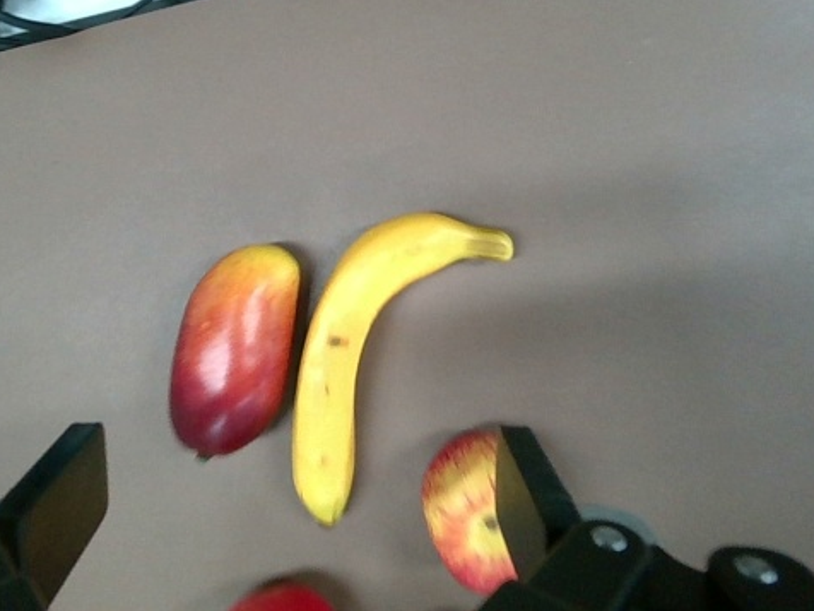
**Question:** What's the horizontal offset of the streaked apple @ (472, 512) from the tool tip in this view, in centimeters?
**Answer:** right 7

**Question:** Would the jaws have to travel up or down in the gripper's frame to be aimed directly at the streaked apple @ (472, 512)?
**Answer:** down

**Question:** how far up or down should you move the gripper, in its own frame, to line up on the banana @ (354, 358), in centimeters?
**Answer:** down 4

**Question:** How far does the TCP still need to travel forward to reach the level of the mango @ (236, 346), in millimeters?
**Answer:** 184

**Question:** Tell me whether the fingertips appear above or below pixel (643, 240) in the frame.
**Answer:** below

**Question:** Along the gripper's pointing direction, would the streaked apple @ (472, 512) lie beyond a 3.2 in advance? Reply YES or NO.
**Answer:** YES

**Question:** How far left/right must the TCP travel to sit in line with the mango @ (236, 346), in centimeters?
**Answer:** left 5

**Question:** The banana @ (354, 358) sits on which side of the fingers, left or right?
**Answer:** right

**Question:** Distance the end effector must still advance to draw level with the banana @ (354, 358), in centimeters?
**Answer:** 19

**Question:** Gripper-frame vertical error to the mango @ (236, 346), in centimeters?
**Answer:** down 3

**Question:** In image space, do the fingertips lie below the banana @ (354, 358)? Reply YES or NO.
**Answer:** YES

